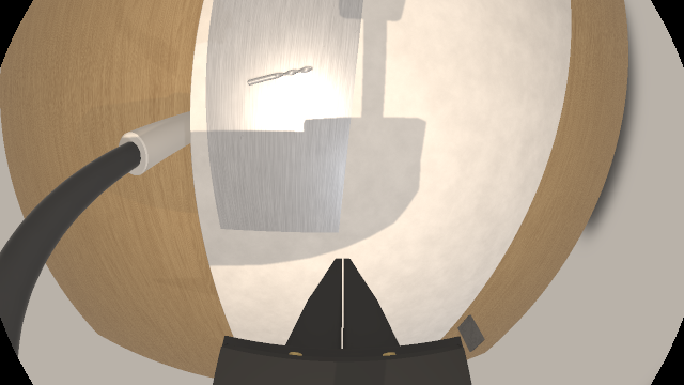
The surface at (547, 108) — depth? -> 387 millimetres
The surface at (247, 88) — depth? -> 314 millimetres
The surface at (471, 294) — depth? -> 673 millimetres
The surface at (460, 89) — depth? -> 354 millimetres
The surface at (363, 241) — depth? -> 478 millimetres
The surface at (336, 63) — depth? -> 316 millimetres
